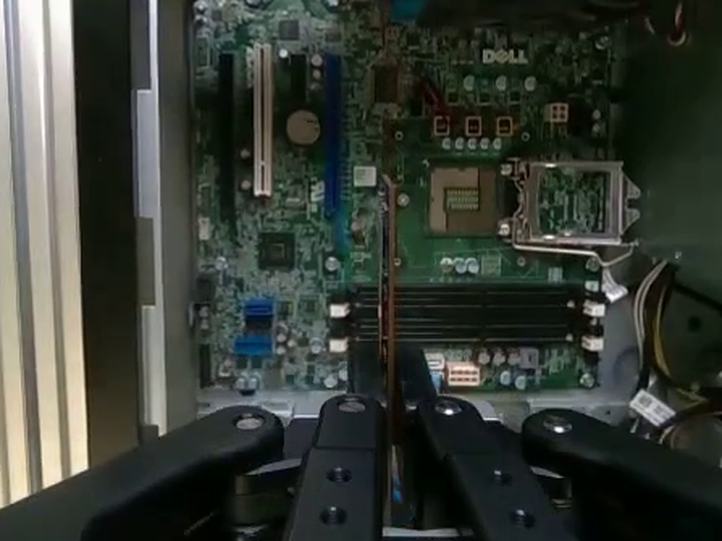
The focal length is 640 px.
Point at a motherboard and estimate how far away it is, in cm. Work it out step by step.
Position in the image: (323, 99)
Edge pixels: (198, 187), (618, 185)
Apparent span = √((618 − 198)² + (187 − 185)²) = 420 px
True span ≈ 23.9 cm
Depth = focal length × true span ÷ apparent span = 640 × 23.9 ÷ 420 = 36.4 cm
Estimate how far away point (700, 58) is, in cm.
29.5
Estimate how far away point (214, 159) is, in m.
0.37
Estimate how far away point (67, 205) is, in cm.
39.2
